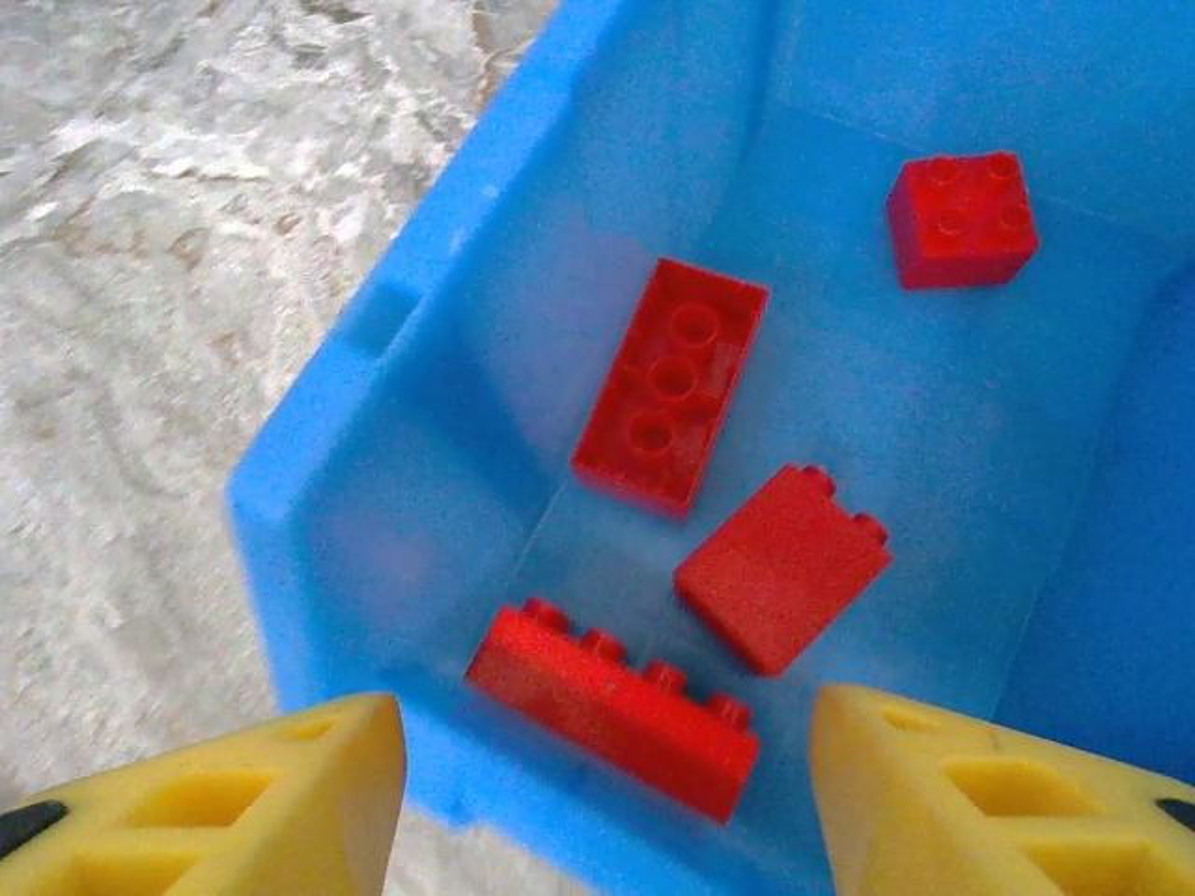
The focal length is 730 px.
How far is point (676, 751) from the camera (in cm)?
15.3
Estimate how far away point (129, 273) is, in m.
0.244
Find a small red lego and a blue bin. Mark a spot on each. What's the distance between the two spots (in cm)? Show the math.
Small red lego: pixel (781, 568), depth ≈ 16.3 cm
Blue bin: pixel (1011, 424), depth ≈ 20.2 cm
Offset across the image ≈ 8.1 cm
Depth offset = 20.2 − 16.3 = 3.9 cm
Distance = √(offset across the image² + depth offset²) = √(8.1² + 3.9²) = 9.0 cm
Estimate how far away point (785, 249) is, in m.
0.224
